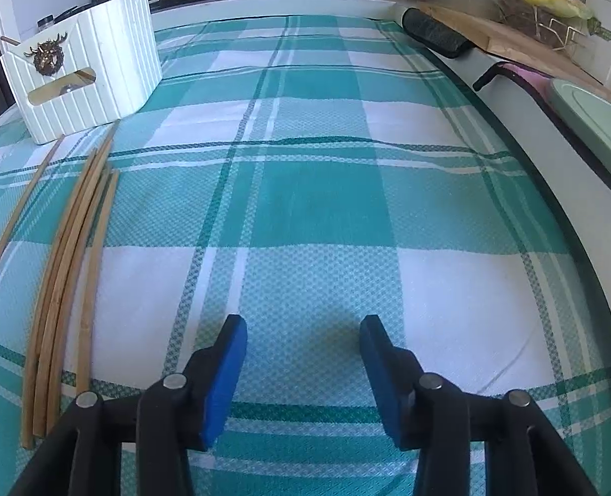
If you measured from the camera, would point (x=320, y=197) or point (x=133, y=356) be closer? The nearer one is point (x=133, y=356).
If you measured from the camera, would point (x=503, y=92) or point (x=423, y=197) be closer? The nearer one is point (x=423, y=197).
If you measured from the camera, would point (x=412, y=198) or point (x=220, y=284) be closer? The nearer one is point (x=220, y=284).
depth of point (x=155, y=249)
No need to be exact. 152 mm from the camera.
